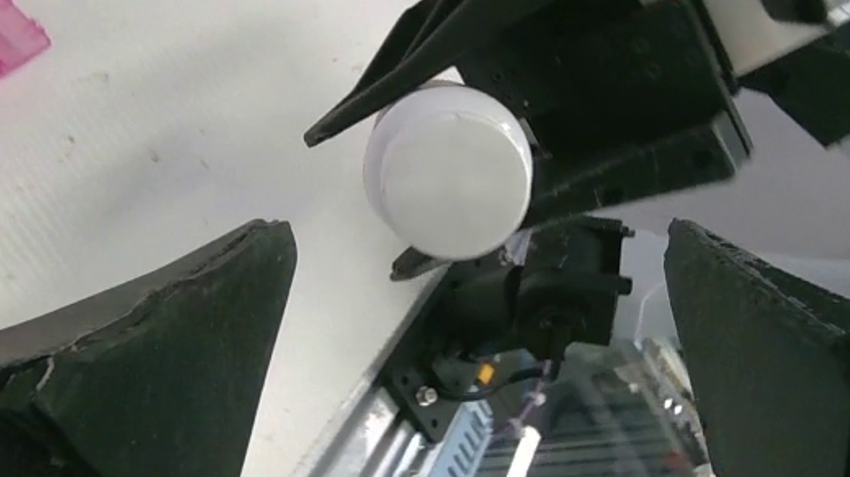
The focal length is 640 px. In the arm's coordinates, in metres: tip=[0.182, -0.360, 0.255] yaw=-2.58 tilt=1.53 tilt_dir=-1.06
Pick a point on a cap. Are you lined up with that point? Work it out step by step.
Cap: at (447, 167)
Going straight down, the gripper lands at: (23, 395)
Error right in the image ≈ -0.002 m
Error up in the image ≈ 0.020 m
Image right, in the arm's axes = (cos(yaw), sin(yaw)) = (cos(-2.58), sin(-2.58)) = (-0.846, -0.533)
Image up, in the arm's axes = (-sin(yaw), cos(yaw)) = (0.533, -0.846)
Move = error right × image right + error up × image up = -0.002 × (-0.846, -0.533) + 0.020 × (0.533, -0.846) = (0.012, -0.016) m
New position = tip + move = (0.182, -0.360) + (0.012, -0.016) = (0.194, -0.376) m
Length of the move = √(0.012² + (-0.016)²) = 0.02000 m
Lined up (within 0.02 m)? 0.02000 ≥ 0.02, so no
